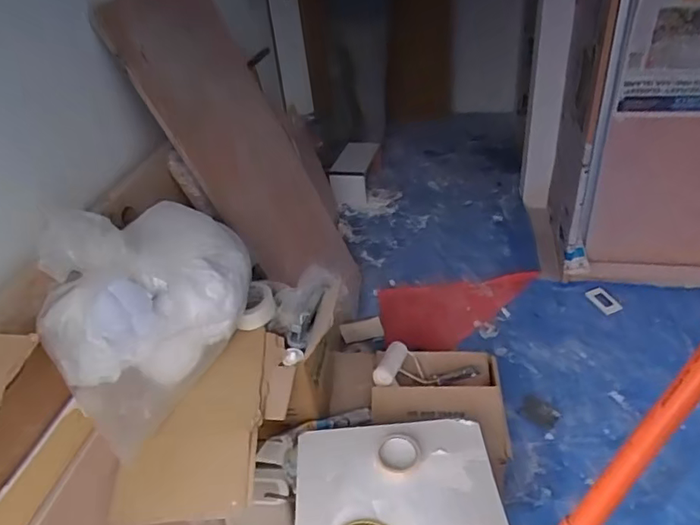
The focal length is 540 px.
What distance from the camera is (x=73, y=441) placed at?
1.11 meters

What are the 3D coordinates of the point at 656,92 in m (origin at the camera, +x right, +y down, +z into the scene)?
(0.971, -0.540, 1.718)

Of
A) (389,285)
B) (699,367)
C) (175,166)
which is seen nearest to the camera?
(699,367)

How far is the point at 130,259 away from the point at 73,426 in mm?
362

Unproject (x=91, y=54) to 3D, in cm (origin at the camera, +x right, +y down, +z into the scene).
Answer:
(-64.5, -51.9, 135.0)

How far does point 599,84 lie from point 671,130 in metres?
0.28

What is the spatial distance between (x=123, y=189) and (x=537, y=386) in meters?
1.42

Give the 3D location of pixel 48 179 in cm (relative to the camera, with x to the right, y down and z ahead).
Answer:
(-78.0, -21.5, 140.2)

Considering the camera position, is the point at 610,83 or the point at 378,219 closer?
the point at 610,83

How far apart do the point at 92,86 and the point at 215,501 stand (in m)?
1.04

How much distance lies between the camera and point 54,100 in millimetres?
1341

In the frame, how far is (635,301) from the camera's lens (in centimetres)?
206.4

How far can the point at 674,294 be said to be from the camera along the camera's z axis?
2070mm

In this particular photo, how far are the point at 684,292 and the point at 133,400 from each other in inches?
77.53

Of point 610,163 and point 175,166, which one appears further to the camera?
point 610,163

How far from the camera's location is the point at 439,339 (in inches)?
82.28

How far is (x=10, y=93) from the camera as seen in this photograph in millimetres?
1275

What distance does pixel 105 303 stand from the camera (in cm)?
102.7

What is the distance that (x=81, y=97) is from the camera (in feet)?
4.49

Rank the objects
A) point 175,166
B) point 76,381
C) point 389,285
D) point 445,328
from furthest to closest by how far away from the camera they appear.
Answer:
point 389,285
point 445,328
point 175,166
point 76,381

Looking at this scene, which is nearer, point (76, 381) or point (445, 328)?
point (76, 381)

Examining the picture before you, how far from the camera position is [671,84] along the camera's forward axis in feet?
5.57

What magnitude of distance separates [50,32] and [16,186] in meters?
0.40
